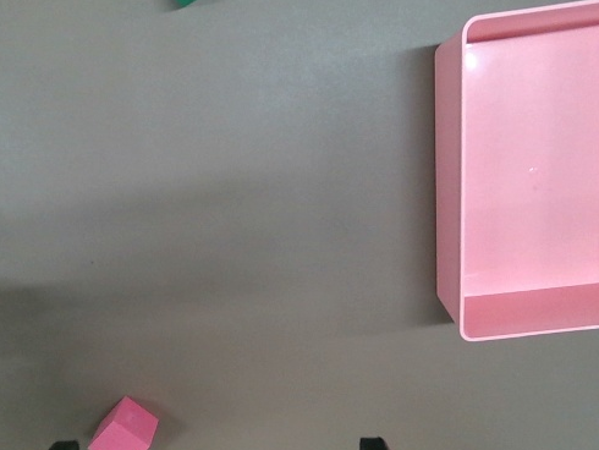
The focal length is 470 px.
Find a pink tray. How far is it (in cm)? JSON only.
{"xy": [538, 136], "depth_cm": 54.3}
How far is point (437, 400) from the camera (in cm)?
65.3
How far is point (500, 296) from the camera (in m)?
0.597
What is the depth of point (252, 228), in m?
0.585
